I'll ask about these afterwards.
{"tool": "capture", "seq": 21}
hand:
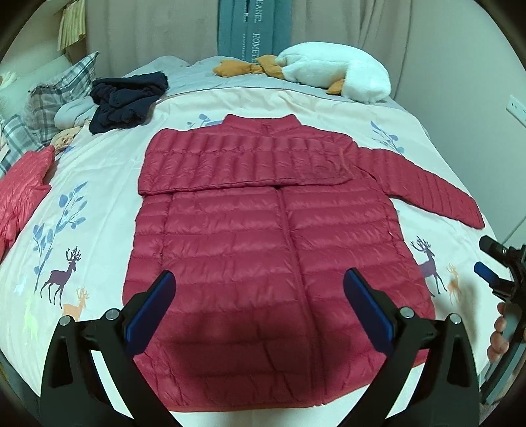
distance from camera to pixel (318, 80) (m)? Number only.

0.639

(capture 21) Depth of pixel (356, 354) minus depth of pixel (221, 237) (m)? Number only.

-0.105

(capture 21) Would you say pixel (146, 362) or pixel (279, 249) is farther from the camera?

pixel (279, 249)

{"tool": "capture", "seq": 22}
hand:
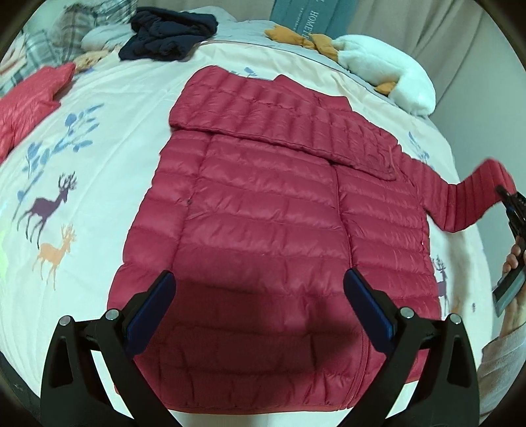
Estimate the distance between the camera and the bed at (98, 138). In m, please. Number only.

0.226

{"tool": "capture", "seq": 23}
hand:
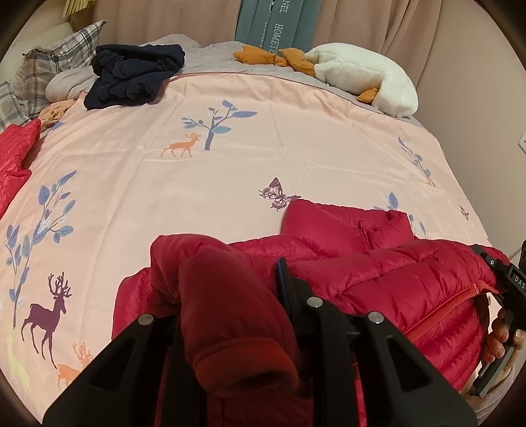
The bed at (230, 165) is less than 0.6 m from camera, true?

yes

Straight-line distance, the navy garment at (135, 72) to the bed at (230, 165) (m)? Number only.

0.401

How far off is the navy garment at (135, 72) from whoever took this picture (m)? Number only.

0.350

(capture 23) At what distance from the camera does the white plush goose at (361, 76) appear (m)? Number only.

0.526

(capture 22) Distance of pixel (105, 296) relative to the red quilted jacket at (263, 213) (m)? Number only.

0.173

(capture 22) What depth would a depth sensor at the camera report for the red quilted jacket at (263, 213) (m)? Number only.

0.195

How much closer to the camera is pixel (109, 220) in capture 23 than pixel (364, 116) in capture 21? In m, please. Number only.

0.388

